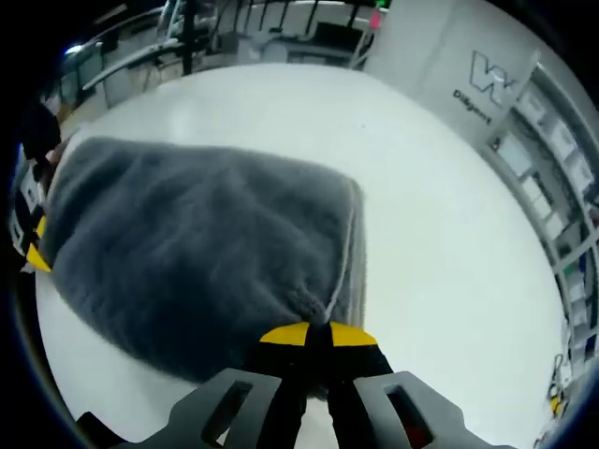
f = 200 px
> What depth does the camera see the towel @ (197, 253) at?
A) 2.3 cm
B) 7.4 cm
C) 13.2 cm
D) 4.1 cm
C
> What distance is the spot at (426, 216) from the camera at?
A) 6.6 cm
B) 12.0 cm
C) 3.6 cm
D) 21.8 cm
D
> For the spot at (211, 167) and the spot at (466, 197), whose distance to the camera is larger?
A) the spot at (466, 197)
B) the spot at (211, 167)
A
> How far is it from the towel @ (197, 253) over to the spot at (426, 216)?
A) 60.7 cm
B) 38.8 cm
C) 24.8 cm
C
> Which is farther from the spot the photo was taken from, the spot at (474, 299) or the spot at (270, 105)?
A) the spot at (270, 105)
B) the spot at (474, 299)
A
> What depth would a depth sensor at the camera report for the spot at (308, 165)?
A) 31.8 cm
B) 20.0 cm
B
